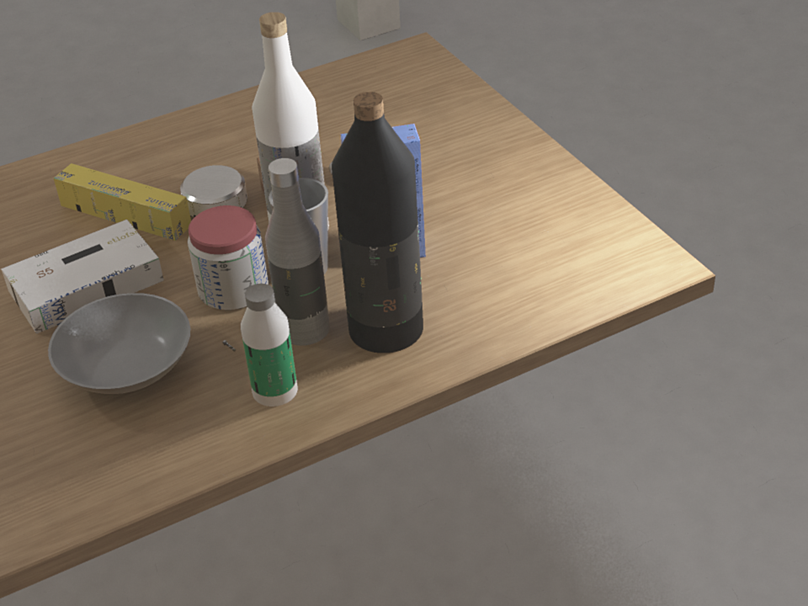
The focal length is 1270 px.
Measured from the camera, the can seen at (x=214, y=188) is 166 cm away.
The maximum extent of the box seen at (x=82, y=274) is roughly 17 cm.
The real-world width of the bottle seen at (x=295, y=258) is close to 6 cm.
